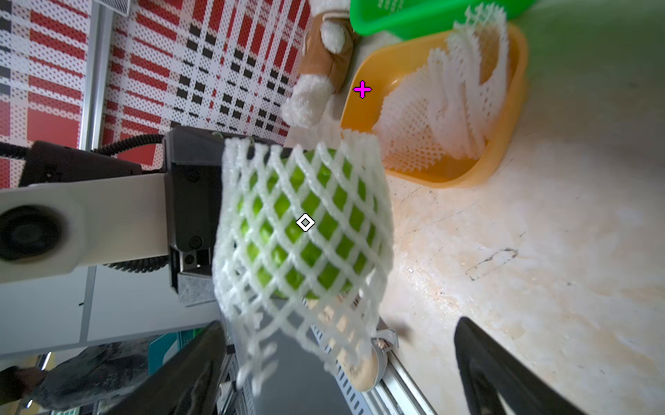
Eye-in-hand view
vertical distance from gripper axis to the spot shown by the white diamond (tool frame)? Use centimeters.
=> Up 4.8 centimetres.
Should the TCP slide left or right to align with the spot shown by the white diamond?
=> Left.
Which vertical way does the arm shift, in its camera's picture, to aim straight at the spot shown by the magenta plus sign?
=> Up.
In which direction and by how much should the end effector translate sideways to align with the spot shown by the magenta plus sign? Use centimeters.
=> Right 4.4 centimetres.
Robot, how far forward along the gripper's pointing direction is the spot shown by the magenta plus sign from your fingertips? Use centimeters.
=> 37.4 centimetres.
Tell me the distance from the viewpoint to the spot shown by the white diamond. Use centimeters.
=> 7.7 centimetres.
